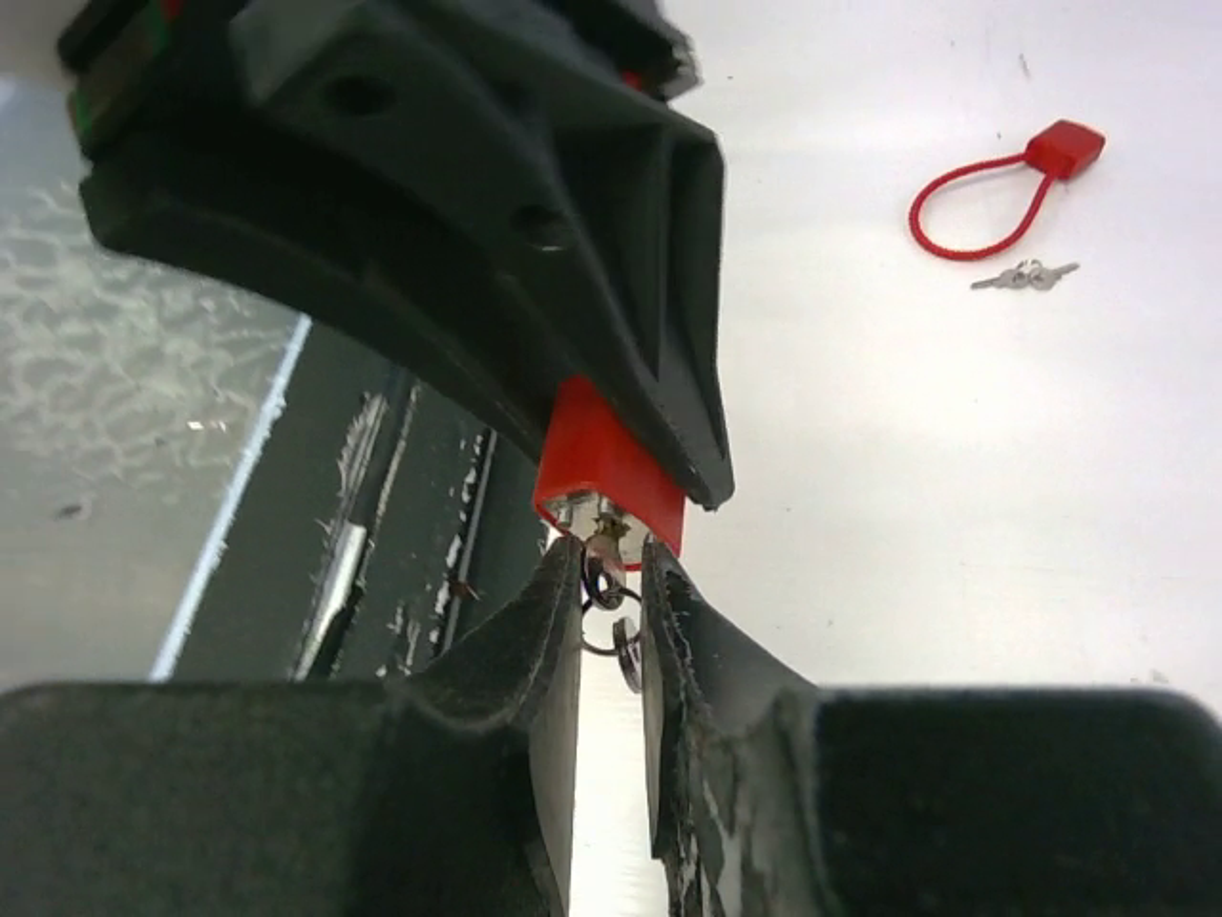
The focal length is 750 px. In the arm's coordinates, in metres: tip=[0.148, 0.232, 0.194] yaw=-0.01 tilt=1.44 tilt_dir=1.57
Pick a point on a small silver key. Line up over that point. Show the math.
Small silver key: at (606, 528)
Spot straight below the gripper: (614, 560)
Offset right in the picture: about -0.001 m
Offset up in the picture: about 0.004 m
Picture right, in the arm's axes = (cos(yaw), sin(yaw)) = (cos(-0.01), sin(-0.01)) = (1.000, -0.010)
Picture up, in the arm's axes = (-sin(yaw), cos(yaw)) = (0.010, 1.000)
Move = offset right * picture right + offset up * picture up = -0.001 * (1.000, -0.010) + 0.004 * (0.010, 1.000) = (-0.001, 0.004) m
Goal = tip + move = (0.148, 0.232) + (-0.001, 0.004) = (0.147, 0.236) m
Length of the move = sqrt((-0.001)^2 + 0.004^2) = 0.004 m
Lined up already (within 0.02 m)? 0.004 < 0.02, so yes
